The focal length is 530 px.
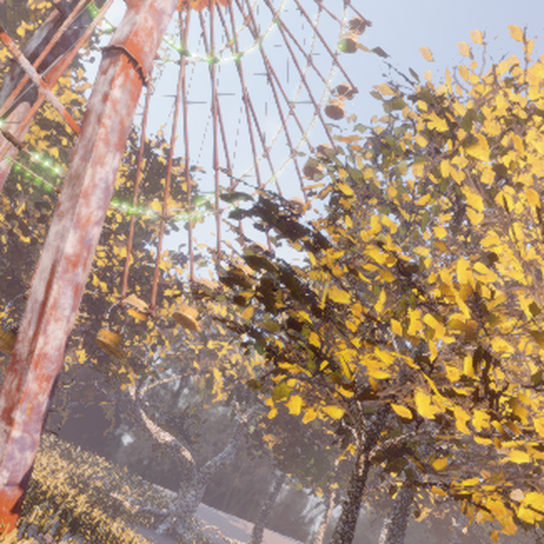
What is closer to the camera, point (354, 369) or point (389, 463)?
point (354, 369)

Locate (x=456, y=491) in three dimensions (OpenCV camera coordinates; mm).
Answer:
(5074, 6079, 16523)

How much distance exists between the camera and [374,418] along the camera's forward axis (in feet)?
51.8

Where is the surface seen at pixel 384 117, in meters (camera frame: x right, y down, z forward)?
(3.86, -5.50, 18.85)

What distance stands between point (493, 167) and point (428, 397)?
851 centimetres

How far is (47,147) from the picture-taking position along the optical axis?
155ft

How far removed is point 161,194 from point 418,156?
1452 inches

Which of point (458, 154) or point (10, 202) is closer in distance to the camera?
point (458, 154)

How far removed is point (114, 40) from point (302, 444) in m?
39.1

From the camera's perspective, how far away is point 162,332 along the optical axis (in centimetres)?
4984

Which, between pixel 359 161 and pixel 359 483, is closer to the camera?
pixel 359 483

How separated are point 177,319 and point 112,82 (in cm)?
1502

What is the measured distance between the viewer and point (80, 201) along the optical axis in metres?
16.9

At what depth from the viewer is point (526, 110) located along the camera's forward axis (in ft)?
51.2

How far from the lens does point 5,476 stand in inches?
612

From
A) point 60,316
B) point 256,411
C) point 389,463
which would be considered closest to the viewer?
point 60,316

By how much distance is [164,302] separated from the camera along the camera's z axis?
160 feet

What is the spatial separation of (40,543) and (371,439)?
13.2 metres

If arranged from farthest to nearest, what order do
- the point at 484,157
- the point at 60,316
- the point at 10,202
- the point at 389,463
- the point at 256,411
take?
the point at 256,411
the point at 10,202
the point at 389,463
the point at 60,316
the point at 484,157

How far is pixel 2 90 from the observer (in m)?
20.9

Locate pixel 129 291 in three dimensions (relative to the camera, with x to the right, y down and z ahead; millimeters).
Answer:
(-12443, 1492, 45210)

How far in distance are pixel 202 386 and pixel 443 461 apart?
53.9 meters
